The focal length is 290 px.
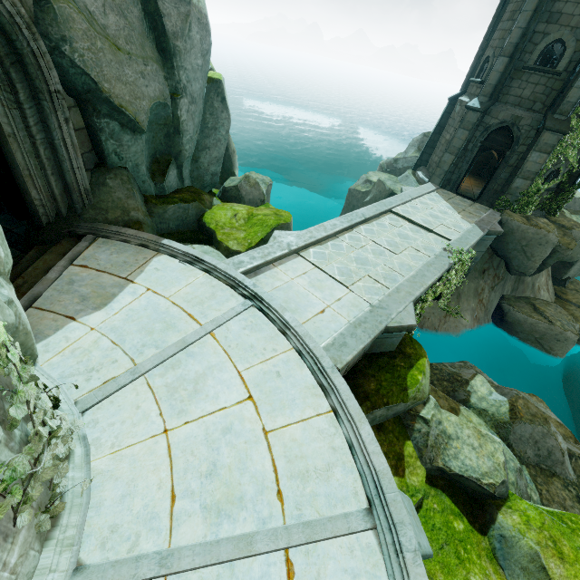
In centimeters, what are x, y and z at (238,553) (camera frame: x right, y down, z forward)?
(-63, 323, 355)

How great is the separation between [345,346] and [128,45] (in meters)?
8.74

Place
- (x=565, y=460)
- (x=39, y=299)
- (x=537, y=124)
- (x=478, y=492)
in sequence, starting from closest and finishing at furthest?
(x=39, y=299), (x=478, y=492), (x=565, y=460), (x=537, y=124)

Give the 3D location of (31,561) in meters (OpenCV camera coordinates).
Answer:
(-2.67, 2.80, 2.99)

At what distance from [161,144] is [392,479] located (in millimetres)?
10522

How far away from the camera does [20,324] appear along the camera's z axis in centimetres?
409

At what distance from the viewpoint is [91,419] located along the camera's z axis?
443 cm

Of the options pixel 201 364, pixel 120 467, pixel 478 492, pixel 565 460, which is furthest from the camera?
pixel 565 460

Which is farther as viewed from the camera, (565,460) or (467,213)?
(467,213)

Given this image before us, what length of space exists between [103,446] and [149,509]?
1145 mm

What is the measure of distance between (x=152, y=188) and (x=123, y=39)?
361cm

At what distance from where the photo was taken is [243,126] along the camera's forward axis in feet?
224

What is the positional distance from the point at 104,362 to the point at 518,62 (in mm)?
19357

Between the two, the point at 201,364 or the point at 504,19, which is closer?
the point at 201,364

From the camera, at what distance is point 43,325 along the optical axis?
18.1 ft

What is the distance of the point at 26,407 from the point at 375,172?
2215cm

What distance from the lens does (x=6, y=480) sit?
2.51 m

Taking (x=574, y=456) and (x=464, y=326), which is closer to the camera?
(x=574, y=456)

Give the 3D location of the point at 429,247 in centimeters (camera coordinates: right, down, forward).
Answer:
(516, -156, 1076)

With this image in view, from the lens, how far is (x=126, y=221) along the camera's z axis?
8352 millimetres

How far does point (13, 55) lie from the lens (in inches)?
220

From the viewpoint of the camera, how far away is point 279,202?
1066 inches

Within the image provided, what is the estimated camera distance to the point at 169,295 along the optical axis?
665 centimetres
